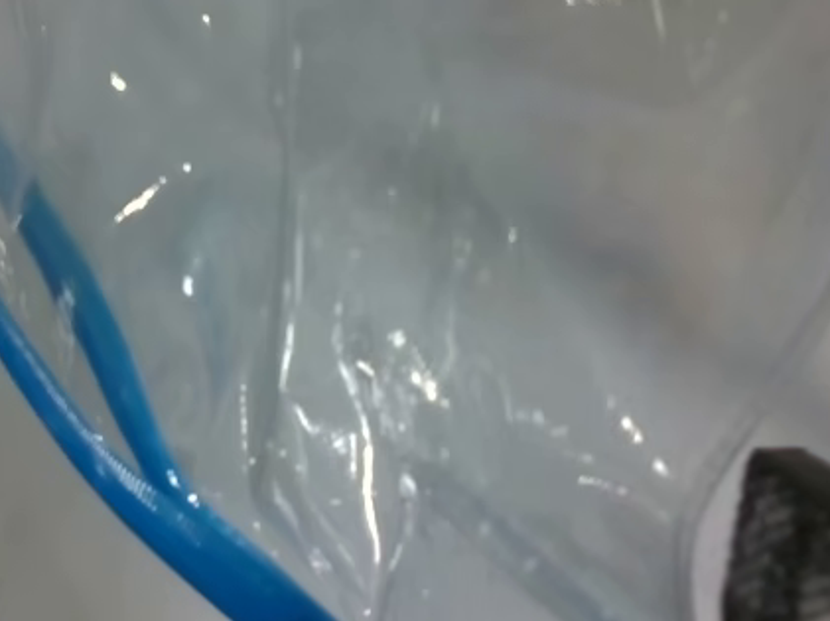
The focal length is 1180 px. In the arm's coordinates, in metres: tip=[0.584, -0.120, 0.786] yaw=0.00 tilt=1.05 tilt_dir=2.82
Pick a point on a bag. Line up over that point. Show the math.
Bag: pixel (458, 148)
Spot straight below the gripper: (786, 429)
Error right in the picture ≈ -0.069 m
Error up in the picture ≈ 0.035 m
Picture right, in the arm's axes = (cos(yaw), sin(yaw)) = (cos(0.00), sin(0.00)) = (1.000, 0.000)
Picture up, in the arm's axes = (-sin(yaw), cos(yaw)) = (0.000, 1.000)
Move = error right × picture right + error up × picture up = -0.069 × (1.000, 0.000) + 0.035 × (0.000, 1.000) = (-0.069, 0.035) m
Target = tip + move = (0.584, -0.120) + (-0.069, 0.035) = (0.515, -0.085) m
Distance to move = √((-0.069)² + 0.035²) = 0.077 m
Lined up to begin with (within 0.02 m)? 0.077 ≥ 0.02, so no
